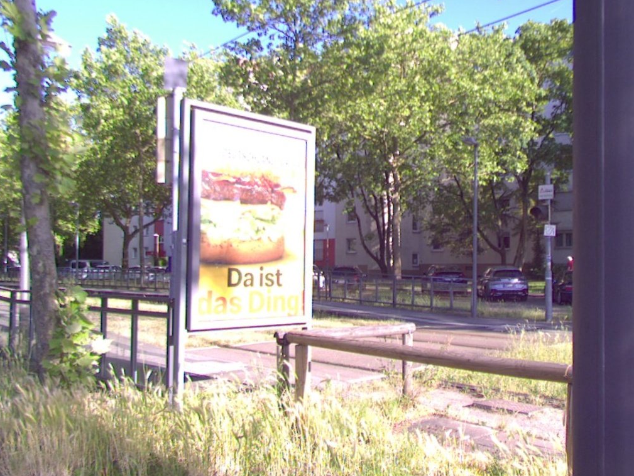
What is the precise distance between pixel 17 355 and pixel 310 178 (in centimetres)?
498

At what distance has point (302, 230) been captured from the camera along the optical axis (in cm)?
629

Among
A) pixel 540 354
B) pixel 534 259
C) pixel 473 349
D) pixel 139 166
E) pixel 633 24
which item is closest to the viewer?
pixel 633 24

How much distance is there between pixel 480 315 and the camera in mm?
16322

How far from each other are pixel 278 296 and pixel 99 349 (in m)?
1.95

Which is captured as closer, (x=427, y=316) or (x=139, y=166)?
(x=427, y=316)

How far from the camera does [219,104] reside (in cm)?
569

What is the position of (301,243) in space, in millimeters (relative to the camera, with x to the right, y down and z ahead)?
(-137, 54, 6244)

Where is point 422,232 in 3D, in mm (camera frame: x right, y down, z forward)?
(9101, -413, 53127)

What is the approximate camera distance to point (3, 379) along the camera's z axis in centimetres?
769

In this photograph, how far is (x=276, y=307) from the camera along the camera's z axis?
600 centimetres

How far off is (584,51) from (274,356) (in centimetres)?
825

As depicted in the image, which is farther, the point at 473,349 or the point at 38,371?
the point at 473,349

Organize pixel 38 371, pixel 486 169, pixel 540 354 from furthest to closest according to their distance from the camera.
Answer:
pixel 486 169, pixel 540 354, pixel 38 371

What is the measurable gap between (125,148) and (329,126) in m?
15.3

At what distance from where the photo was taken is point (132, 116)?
29.3 m

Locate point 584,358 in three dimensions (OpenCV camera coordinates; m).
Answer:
(3.68, 1.61, 8.22)

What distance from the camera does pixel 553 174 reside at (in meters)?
39.9

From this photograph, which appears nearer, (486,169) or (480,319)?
(480,319)

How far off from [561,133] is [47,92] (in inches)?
1496

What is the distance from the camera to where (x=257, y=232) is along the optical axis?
596cm

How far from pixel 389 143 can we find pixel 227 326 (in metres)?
27.8

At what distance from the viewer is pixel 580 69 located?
6.60ft
